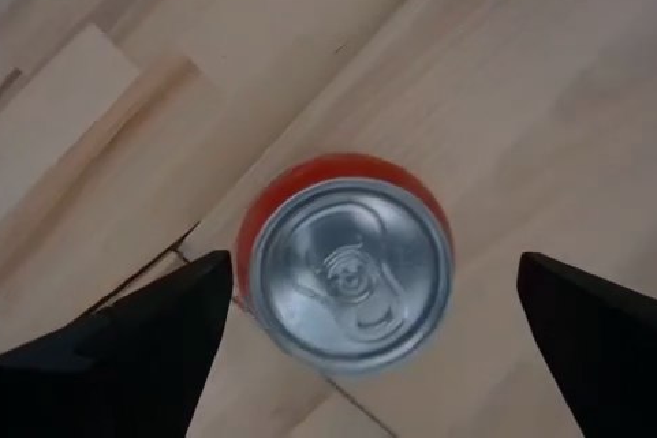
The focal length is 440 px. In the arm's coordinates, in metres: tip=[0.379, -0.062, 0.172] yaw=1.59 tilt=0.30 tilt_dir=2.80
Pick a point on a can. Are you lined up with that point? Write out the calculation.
Can: pixel (350, 268)
Where the gripper would land: (373, 265)
Error right in the picture ~ -0.006 m
Error up in the picture ~ -0.001 m
Picture right, in the arm's axes = (cos(yaw), sin(yaw)) = (cos(1.59), sin(1.59)) = (-0.019, 1.000)
Picture up, in the arm's axes = (-sin(yaw), cos(yaw)) = (-1.000, -0.019)
Move = error right * picture right + error up * picture up = -0.006 * (-0.019, 1.000) + (-0.001) * (-1.000, -0.019) = (0.001, -0.006) m
New position = tip + move = (0.379, -0.062) + (0.001, -0.006) = (0.380, -0.068) m
Distance to move = sqrt(0.001**2 + (-0.006)**2) = 0.006 m
Lined up (within 0.02 m)? 0.006 < 0.02, so yes
